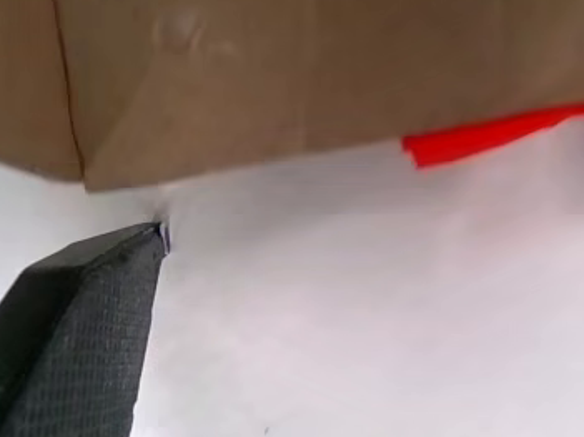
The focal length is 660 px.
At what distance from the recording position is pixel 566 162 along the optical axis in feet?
0.356

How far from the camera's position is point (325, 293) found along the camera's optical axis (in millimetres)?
111

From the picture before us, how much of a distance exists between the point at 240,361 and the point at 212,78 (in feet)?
0.157

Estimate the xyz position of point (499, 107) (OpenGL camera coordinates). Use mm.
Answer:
(32, 17, -96)

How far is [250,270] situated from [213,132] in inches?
1.04

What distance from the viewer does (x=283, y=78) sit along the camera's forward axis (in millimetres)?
93

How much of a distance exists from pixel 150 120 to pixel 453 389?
68 millimetres

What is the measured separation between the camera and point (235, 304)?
11.1 centimetres

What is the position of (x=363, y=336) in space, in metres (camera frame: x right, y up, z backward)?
(0.013, -0.020, -0.113)

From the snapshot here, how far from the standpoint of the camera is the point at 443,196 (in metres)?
0.109

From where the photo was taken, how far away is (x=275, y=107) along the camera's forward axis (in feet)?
0.307

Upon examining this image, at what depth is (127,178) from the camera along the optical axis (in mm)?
95

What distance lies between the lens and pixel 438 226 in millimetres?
110

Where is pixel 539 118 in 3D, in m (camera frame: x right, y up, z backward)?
(0.039, 0.016, -0.098)

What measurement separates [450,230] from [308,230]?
0.079 ft

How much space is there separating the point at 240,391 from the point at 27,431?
5.3 centimetres

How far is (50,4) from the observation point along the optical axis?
9.2 cm
